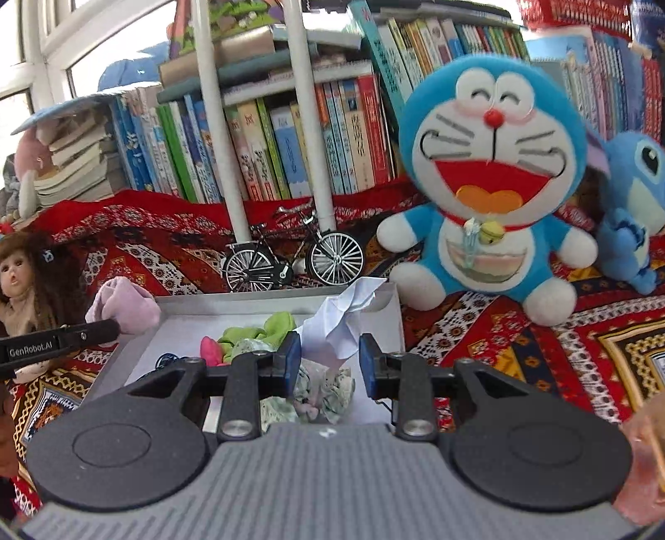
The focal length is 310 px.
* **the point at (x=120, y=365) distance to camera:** 278mm
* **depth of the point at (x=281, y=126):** 364mm
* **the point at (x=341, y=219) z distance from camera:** 376mm
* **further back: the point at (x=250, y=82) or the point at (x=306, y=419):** the point at (x=250, y=82)
